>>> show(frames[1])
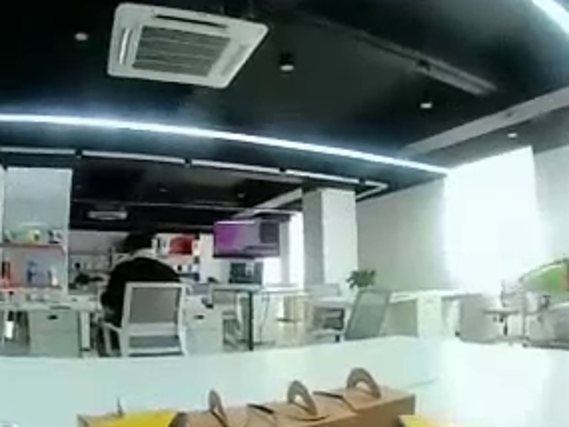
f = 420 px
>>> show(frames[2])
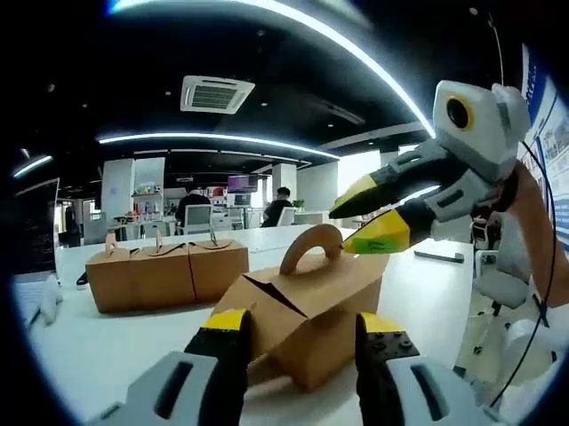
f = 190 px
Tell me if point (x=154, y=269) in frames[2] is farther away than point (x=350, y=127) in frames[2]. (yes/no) No
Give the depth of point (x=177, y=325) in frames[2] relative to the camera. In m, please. The depth is 0.18 meters.
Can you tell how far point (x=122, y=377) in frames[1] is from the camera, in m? 0.87 meters or so.
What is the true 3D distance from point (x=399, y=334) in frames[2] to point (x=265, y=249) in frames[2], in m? Best guess: 0.59 meters.
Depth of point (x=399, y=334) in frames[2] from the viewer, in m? Close to 0.07 meters.
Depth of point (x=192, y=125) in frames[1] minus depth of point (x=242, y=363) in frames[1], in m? I'd say 3.36 meters.
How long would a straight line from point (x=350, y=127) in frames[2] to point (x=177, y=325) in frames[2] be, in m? Estimated: 4.54 meters.
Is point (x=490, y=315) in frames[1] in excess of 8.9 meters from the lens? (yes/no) No
